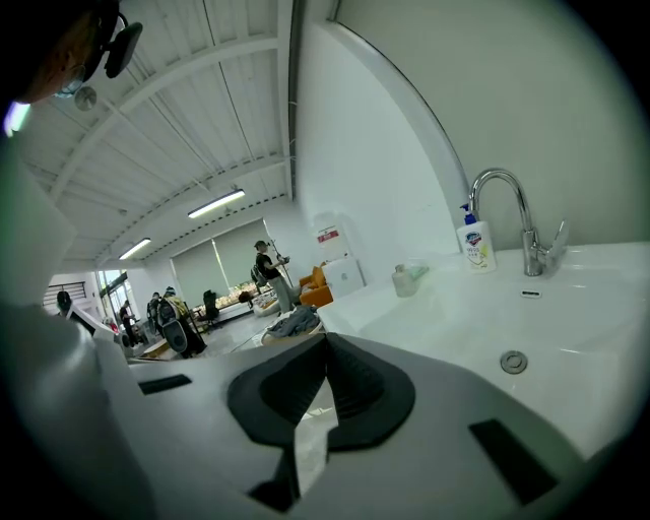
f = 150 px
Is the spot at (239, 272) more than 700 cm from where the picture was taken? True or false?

False.

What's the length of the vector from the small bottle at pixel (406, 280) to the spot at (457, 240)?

Around 25.0 cm.

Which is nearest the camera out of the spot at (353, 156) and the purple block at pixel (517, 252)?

I can't see the purple block here.

